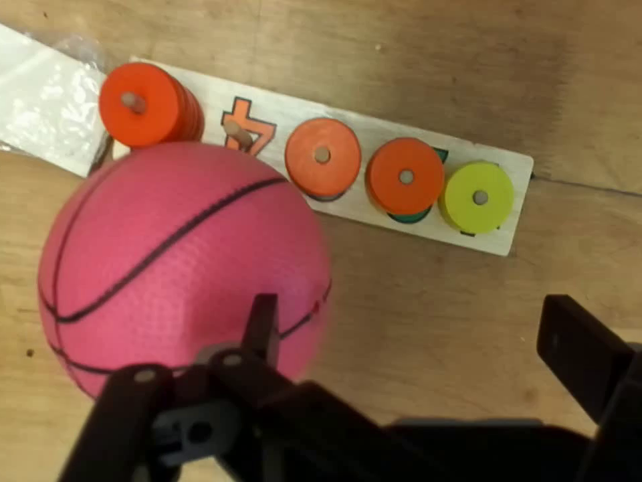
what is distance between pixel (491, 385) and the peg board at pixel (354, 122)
0.166m.
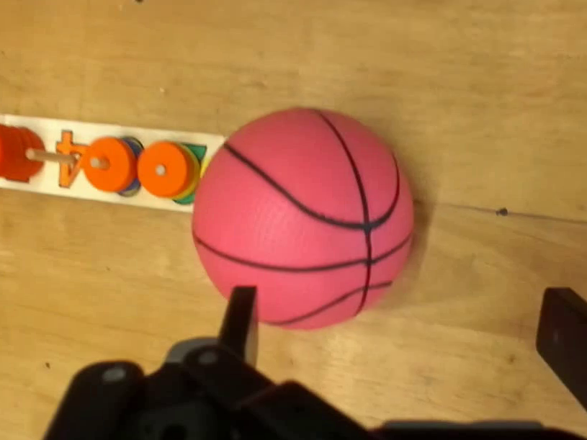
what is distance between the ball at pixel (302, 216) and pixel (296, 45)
0.150m.
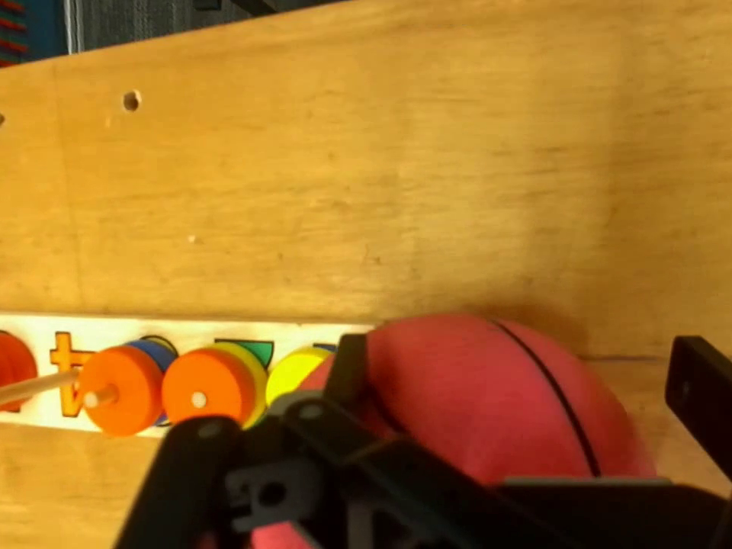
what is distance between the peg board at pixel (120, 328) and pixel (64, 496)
0.104m.
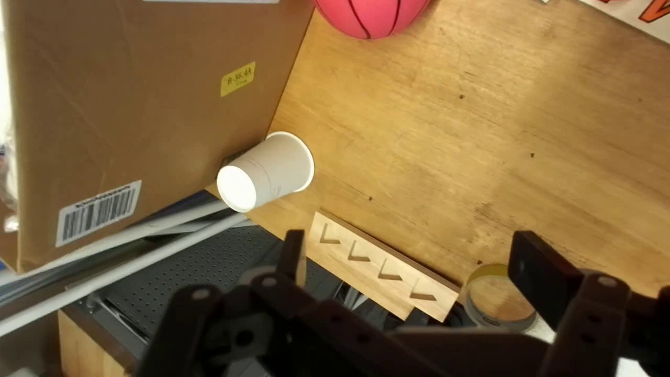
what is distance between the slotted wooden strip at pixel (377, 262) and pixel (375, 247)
0.022m.
